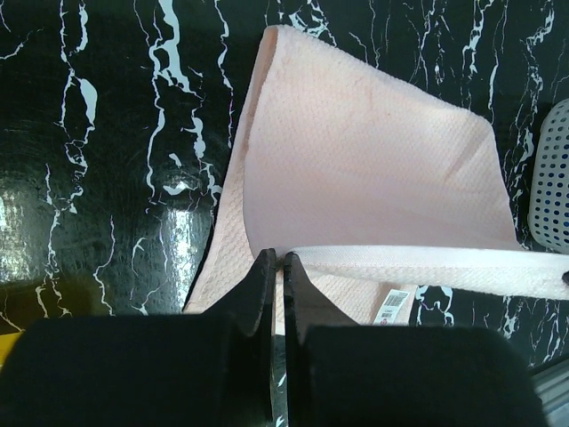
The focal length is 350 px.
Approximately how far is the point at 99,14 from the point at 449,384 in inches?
10.35

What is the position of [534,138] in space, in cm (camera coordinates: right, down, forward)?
(32.6, -10.3, 44.9)

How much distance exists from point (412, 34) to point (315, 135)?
0.149 meters

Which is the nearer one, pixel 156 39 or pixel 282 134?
pixel 156 39

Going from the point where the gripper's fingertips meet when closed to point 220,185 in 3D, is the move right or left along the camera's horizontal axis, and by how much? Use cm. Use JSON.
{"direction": "left", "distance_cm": 4.8}

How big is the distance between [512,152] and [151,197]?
1.408ft

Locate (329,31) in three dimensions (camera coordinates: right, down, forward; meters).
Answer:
(0.036, -0.154, 0.286)

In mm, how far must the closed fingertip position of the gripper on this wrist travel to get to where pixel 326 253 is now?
25

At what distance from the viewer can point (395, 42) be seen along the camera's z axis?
1.047 ft

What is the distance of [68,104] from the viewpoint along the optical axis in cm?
21.2

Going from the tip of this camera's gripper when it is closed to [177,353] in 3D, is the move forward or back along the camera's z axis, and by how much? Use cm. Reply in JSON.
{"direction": "back", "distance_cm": 11.7}

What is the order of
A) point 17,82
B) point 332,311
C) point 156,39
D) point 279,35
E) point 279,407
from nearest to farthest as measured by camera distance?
point 332,311
point 17,82
point 156,39
point 279,35
point 279,407

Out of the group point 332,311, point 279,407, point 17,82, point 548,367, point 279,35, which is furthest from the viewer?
point 548,367

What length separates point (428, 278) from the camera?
20.5cm

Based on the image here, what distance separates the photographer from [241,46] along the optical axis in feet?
0.837

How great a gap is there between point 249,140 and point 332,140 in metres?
0.074

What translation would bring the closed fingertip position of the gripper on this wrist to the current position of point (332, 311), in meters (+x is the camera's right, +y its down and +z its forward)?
(0.013, 0.004, -0.066)

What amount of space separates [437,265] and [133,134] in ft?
0.690

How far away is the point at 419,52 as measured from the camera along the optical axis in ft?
1.098

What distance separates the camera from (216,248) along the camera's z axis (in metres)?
0.271

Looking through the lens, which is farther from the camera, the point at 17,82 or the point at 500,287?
the point at 500,287

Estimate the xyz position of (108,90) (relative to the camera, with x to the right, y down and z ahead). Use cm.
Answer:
(-11.4, -8.1, 22.0)

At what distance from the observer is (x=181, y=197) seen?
25.3 centimetres

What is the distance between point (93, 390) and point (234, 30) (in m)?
0.268

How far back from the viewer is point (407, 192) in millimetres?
325

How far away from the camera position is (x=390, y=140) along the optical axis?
1.048ft
